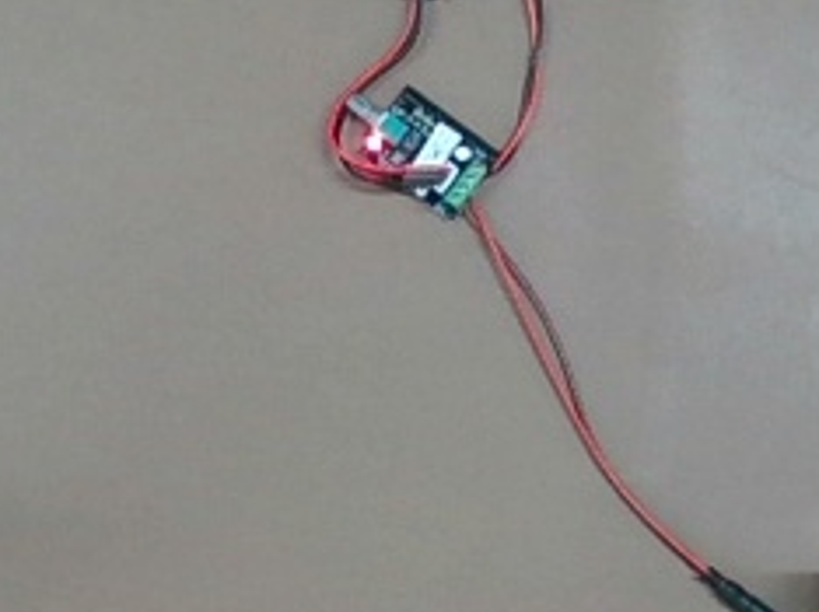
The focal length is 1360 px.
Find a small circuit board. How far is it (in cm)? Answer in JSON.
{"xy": [411, 134], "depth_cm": 56.8}
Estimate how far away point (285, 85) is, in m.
0.573
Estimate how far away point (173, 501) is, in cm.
58.9
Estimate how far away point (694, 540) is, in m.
0.595
